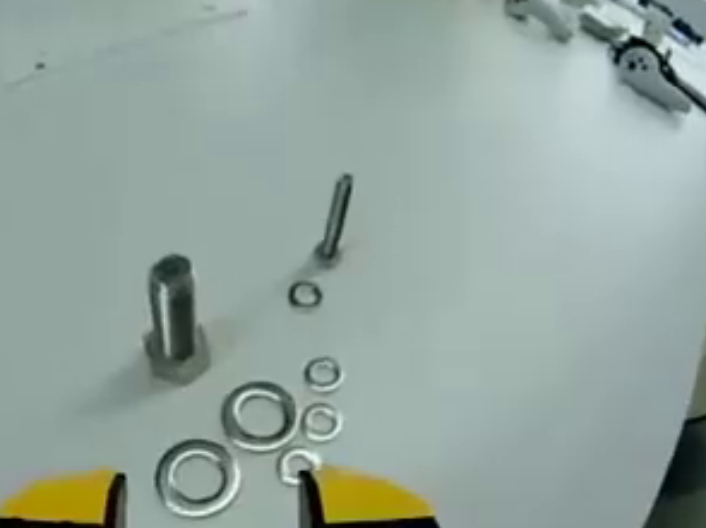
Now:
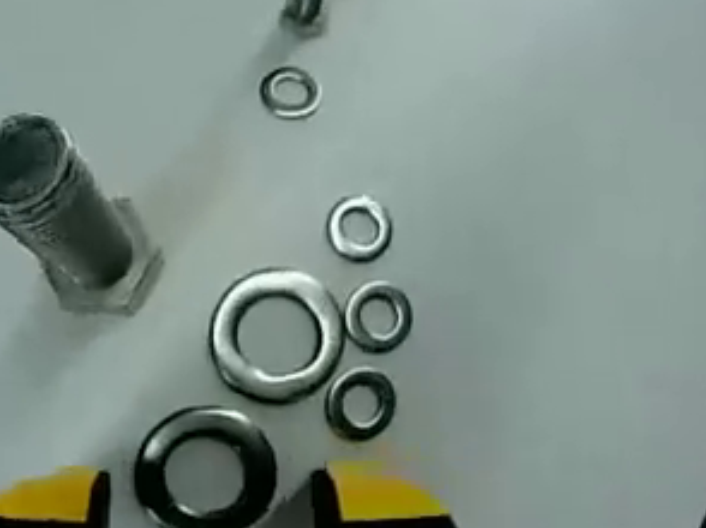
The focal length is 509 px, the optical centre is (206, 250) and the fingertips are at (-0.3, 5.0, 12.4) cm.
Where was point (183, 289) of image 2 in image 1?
[215, 381]
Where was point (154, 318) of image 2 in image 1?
[195, 391]
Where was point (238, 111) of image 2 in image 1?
[272, 300]
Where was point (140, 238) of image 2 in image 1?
[202, 345]
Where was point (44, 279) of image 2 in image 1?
[142, 349]
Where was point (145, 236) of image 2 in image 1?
[206, 345]
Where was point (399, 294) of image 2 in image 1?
[340, 413]
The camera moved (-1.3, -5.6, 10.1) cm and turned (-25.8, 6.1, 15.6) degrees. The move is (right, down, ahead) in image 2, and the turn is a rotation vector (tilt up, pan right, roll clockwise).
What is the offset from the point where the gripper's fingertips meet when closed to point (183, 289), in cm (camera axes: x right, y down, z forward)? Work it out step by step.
Same point in image 1: (215, 381)
Lens distortion: small
With the camera's turn undone = (215, 381) rotated by (25.8, -6.1, -15.6) degrees = (164, 151)
Parallax in y = 151 − 289 = -138 px
Pixels from centre = 151 − 250 = -99 px
Depth = (focal length × move down − pixels from centre × move ahead) ÷ parallax = (509 × (-5.6) − (-99) × 10.1) ÷ (-138) = (-2850.4 − (-999.9)) ÷ (-138) = -1850.5 ÷ (-138) = 13.4 cm
Right of the camera = (x − centre x) × depth ÷ focal length = (183 − 206) × 13.4 ÷ 509 = -0.6 cm
Down from the camera = (y − centre y) × depth ÷ focal length = (289 − 250) × 13.4 ÷ 509 = 1.0 cm
From the fingertips = (right, down, depth) − fingertips = (-0.6, 1.0, 13.4) − (-0.3, 5.0, 12.4) = (-0.3, -4.0, 1.0) cm
If I closed now, would that point be between the fingertips? no
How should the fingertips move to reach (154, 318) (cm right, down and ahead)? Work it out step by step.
Same point in image 1: (195, 391)
Lens distortion: small
With the camera's turn undone = (195, 391) rotated by (25.8, -6.1, -15.6) degrees = (148, 165)
Parallax in y = 165 − 318 = -153 px
Pixels from centre = 165 − 250 = -85 px
Depth = (focal length × move down − pixels from centre × move ahead) ÷ parallax = (509 × (-5.6) − (-85) × 10.1) ÷ (-153) = (-2850.4 − (-858.5)) ÷ (-153) = -1991.9 ÷ (-153) = 13.0 cm
Right of the camera = (x − centre x) × depth ÷ focal length = (154 − 206) × 13.0 ÷ 509 = -1.3 cm
Down from the camera = (y − centre y) × depth ÷ focal length = (318 − 250) × 13.0 ÷ 509 = 1.7 cm
From the fingertips = (right, down, depth) − fingertips = (-1.3, 1.7, 13.0) − (-0.3, 5.0, 12.4) = (-1.0, -3.3, 0.6) cm
If I closed now, would that point be between the fingertips? no
